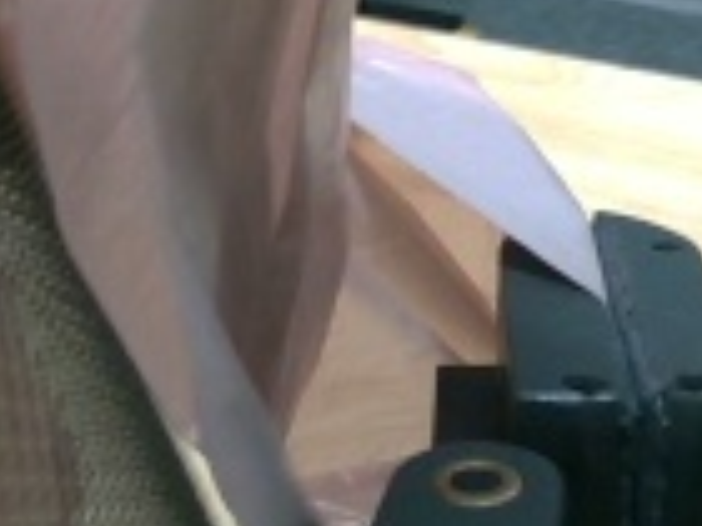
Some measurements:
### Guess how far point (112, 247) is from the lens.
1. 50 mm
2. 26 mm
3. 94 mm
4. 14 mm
3

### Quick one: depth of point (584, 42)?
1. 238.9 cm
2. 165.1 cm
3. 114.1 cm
2

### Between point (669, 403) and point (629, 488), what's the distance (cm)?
0.7 cm

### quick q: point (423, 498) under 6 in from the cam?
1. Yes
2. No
1

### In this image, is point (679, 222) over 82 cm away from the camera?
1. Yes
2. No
2

